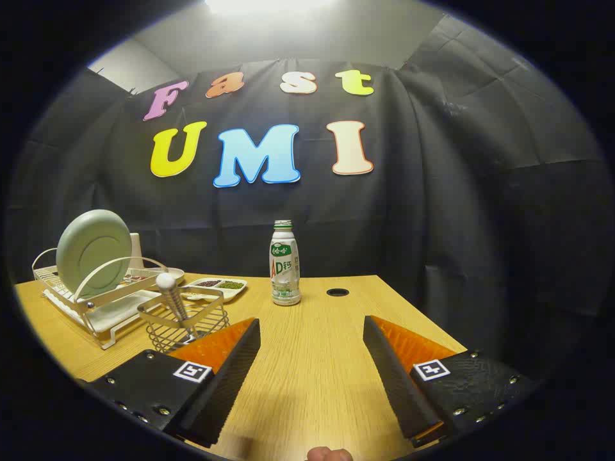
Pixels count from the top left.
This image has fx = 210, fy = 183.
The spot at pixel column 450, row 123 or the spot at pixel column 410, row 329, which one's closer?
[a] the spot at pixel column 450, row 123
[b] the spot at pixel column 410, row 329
[b]
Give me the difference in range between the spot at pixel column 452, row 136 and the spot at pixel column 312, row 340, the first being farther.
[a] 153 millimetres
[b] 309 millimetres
[b]
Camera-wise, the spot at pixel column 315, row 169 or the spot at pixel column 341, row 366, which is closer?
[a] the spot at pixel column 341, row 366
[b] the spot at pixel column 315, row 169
[a]
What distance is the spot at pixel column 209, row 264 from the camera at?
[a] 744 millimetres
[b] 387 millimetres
[a]
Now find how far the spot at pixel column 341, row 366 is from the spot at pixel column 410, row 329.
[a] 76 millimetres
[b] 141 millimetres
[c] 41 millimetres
[b]
